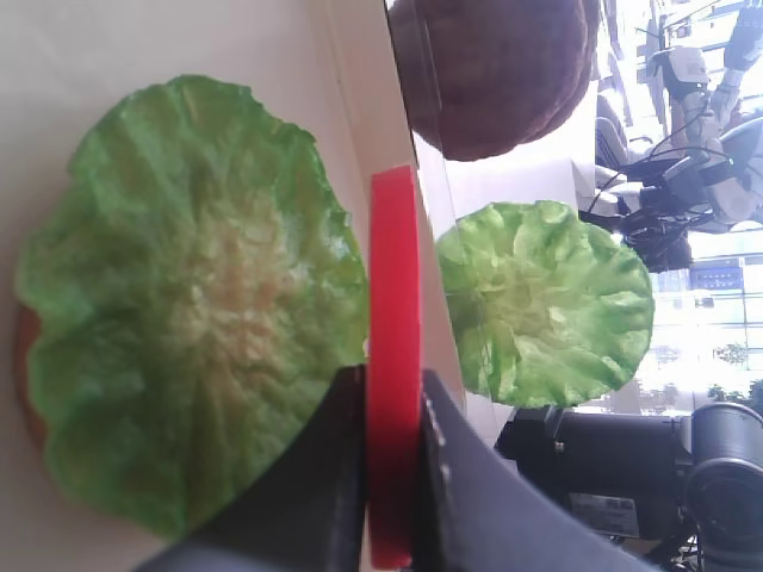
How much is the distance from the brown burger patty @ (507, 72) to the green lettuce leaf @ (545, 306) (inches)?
4.9 inches
